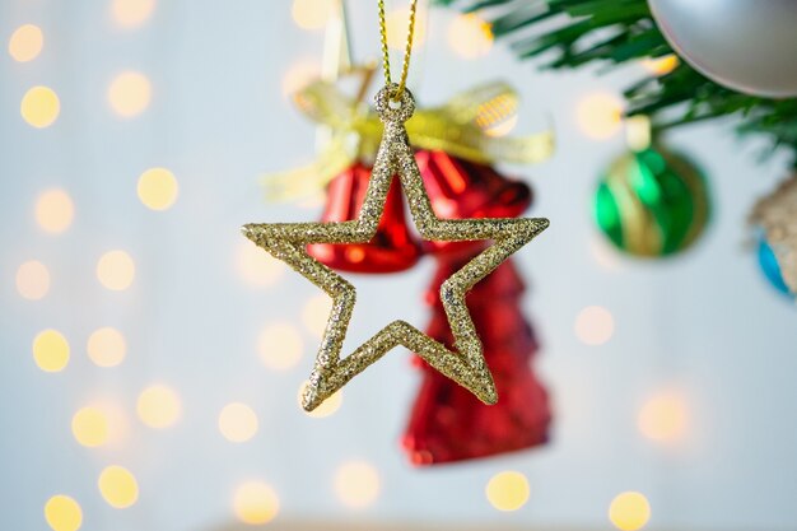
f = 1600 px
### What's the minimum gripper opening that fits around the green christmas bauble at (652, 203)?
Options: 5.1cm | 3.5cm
3.5cm

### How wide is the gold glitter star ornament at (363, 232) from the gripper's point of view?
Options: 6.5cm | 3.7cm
6.5cm

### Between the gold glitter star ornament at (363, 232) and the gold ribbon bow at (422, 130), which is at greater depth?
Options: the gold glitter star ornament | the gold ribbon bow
the gold ribbon bow

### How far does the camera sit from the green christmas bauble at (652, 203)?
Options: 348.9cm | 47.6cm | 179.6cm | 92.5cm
47.6cm

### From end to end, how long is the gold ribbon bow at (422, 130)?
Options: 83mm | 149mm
83mm

